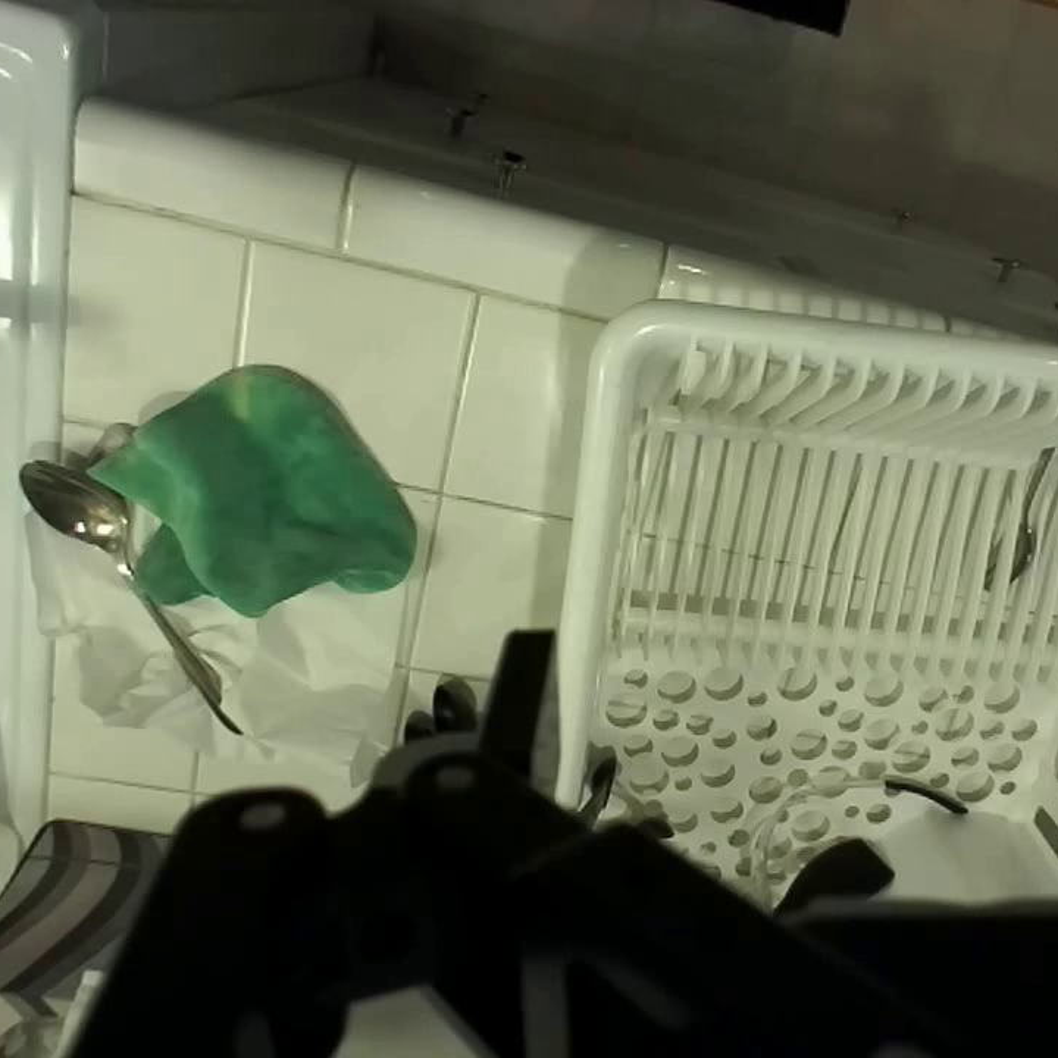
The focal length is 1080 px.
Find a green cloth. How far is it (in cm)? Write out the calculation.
Location: (249, 465)
Opposite edges: (141, 584), (363, 445)
Apparent size = √((363 - 141)² + (584 - 445)²) = 262 px
Real size ≈ 13.8 cm
Depth = focal length × real size / apparent size = 1080 × 13.8 / 262 = 56.9 cm
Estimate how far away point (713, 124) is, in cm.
141.8
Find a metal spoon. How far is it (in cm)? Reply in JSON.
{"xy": [78, 504], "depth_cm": 55.1}
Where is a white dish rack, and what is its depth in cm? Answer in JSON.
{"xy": [816, 651], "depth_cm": 62.9}
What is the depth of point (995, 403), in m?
0.47
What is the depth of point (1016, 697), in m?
0.66
